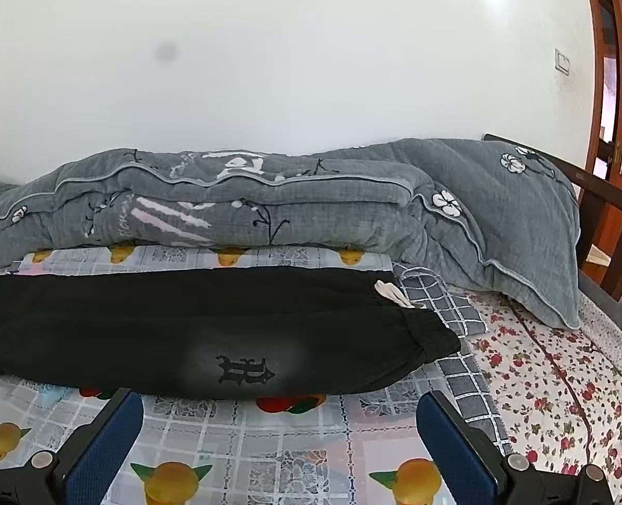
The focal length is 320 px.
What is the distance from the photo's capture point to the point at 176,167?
670mm

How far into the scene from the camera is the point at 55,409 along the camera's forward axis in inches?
10.73

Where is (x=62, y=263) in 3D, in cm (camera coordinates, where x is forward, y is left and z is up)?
(57.5, 56.1, -0.5)

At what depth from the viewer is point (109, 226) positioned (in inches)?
23.78

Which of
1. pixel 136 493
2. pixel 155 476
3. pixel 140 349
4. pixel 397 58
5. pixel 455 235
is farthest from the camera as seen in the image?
pixel 397 58

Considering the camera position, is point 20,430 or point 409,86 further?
point 409,86

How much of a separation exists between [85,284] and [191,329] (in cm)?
31.7

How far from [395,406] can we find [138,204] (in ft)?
1.962

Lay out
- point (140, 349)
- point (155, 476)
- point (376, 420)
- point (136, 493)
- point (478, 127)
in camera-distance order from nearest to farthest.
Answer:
point (136, 493) → point (155, 476) → point (376, 420) → point (140, 349) → point (478, 127)

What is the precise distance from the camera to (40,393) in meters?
0.288

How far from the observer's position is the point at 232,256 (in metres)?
0.631

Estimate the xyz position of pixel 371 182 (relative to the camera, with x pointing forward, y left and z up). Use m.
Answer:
(0.600, -0.116, 0.135)

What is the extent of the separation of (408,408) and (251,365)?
19.6 centimetres

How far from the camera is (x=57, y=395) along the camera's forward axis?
294mm

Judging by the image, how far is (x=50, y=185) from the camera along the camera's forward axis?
0.622 metres

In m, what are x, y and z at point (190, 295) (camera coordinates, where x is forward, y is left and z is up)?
(0.513, 0.203, -0.069)

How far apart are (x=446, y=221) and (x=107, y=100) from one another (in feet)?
3.202

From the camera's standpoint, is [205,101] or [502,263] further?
[205,101]

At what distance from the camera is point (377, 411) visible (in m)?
0.327

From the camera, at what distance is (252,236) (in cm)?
61.6

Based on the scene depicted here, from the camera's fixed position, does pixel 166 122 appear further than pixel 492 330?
Yes

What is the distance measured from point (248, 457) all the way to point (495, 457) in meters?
0.277

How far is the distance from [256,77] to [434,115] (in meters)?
0.510
